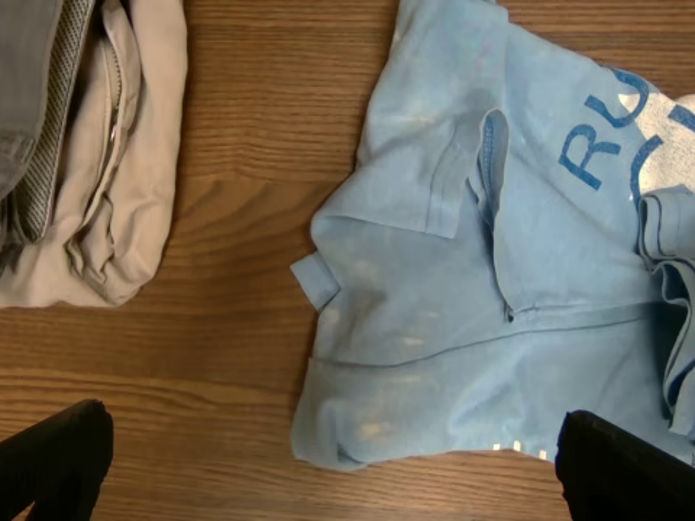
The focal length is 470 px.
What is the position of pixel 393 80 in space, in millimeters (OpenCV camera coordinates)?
(24, -96, 251)

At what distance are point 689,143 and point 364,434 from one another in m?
0.237

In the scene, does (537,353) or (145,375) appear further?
(145,375)

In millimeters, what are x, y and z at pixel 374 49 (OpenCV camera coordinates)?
(15, -121, 271)

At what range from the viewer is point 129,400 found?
28.7 centimetres

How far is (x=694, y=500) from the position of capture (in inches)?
2.46

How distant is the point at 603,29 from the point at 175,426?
0.342 meters

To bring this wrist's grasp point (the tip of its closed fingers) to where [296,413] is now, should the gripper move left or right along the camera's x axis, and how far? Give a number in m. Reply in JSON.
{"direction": "left", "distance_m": 0.028}

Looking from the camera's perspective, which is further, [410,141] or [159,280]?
[159,280]

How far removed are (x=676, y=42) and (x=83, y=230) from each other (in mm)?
345

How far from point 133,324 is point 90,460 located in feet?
0.701

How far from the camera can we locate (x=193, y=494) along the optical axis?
0.948 feet

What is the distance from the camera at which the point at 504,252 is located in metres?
0.251

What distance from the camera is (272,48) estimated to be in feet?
0.895

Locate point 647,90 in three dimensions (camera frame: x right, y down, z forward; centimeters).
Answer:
(16.1, -9.1, 25.3)

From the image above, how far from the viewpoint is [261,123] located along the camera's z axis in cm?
27.5

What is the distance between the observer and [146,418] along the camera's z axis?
28.8 cm

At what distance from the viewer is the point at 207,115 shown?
0.276 meters

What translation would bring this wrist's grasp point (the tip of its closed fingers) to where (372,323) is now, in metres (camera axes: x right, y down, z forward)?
(0.017, 0.001, 0.168)

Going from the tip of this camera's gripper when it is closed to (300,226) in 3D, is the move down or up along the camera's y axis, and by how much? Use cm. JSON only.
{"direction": "up", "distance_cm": 5.4}

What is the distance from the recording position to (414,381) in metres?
0.256

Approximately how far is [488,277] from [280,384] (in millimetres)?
137

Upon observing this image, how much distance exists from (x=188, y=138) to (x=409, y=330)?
17.0cm

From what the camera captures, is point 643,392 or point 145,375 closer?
point 643,392

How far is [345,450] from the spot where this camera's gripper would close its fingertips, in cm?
18.2
